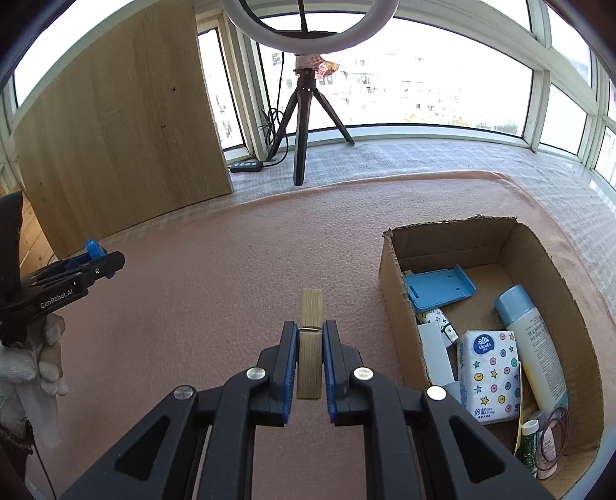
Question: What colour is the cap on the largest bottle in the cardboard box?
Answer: The cap is light blue.

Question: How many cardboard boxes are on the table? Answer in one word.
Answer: One

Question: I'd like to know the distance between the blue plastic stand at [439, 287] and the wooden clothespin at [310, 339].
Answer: approx. 14.2 cm

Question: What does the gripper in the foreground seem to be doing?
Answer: It seems to be holding a small wooden object between its jaws, perhaps to move it.

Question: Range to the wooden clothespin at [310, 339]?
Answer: approx. 11.3 cm

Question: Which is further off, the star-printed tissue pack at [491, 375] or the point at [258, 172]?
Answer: the point at [258, 172]

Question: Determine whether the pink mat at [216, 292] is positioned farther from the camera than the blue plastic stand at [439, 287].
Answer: yes

